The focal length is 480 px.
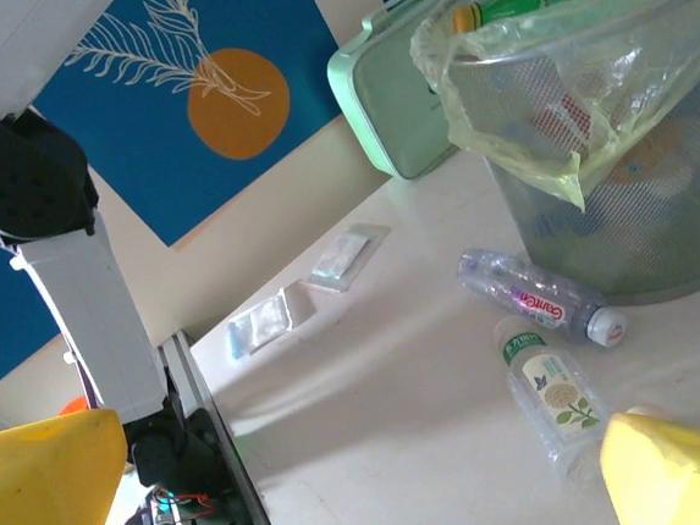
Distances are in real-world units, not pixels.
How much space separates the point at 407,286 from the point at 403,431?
0.671 feet

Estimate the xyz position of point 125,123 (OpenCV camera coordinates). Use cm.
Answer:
(-31.2, -19.2, 66.7)

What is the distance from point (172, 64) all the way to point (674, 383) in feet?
2.29

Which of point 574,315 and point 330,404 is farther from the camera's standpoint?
point 330,404

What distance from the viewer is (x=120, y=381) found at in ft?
1.40

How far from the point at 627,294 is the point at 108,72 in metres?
0.67

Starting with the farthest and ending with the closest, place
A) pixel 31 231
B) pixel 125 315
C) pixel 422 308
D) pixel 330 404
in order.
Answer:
pixel 422 308
pixel 330 404
pixel 125 315
pixel 31 231

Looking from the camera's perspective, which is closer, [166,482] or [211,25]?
[166,482]

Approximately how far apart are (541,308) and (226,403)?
413 millimetres

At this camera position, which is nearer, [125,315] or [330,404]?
[125,315]

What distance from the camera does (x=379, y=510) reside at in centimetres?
42.8

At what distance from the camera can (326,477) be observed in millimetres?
479

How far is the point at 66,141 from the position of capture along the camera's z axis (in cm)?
37.5

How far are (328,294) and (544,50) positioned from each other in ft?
1.52

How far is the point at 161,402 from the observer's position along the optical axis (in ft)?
1.49

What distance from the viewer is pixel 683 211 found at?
373 millimetres

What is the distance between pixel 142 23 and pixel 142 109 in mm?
110

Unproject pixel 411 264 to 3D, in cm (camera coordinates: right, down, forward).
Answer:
(8.3, 0.2, 65.1)

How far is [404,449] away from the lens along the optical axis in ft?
1.51

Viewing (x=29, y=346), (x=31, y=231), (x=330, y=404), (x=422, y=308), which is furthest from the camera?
(x=29, y=346)

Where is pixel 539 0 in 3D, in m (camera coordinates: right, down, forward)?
(0.166, -0.230, 0.416)

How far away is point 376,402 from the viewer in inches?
20.30

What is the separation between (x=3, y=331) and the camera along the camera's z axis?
688 millimetres
